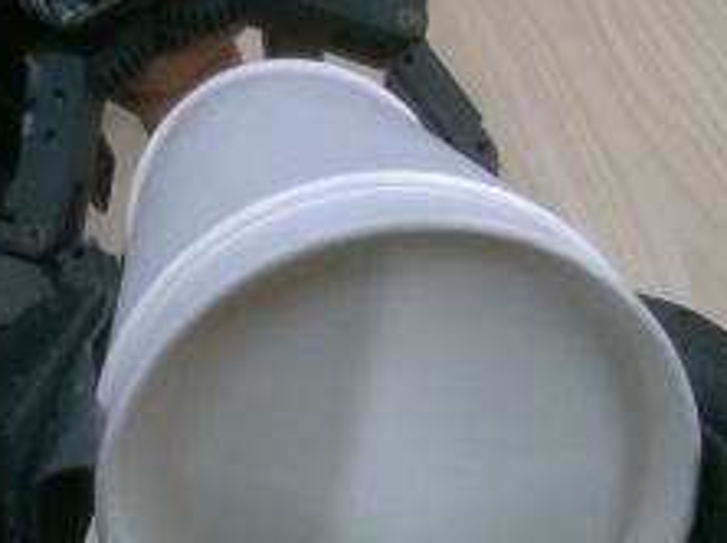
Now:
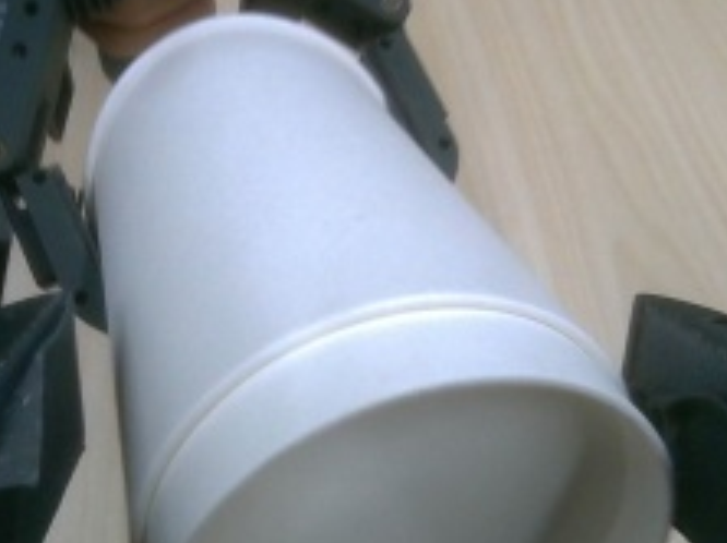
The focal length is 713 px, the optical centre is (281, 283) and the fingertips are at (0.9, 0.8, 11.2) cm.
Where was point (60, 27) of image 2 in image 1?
[88, 108]
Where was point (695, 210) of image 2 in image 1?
out of view
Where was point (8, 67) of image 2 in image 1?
[42, 153]
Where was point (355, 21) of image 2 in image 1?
[374, 43]
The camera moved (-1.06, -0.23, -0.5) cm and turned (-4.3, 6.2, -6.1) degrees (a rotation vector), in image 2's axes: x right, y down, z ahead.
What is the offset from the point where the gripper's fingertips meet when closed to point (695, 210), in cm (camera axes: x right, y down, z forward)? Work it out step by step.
Match in image 1: out of view, so can't triangulate
Estimated depth ≈ 29.6 cm
Right of the camera ≈ 17.4 cm
Down from the camera ≈ -3.0 cm
Offset = (right, down, depth) − fingertips = (17.4, -3.0, 29.6) − (0.9, 0.8, 11.2) = (16.5, -3.8, 18.4) cm
Would closing now pinch that exact spot? no
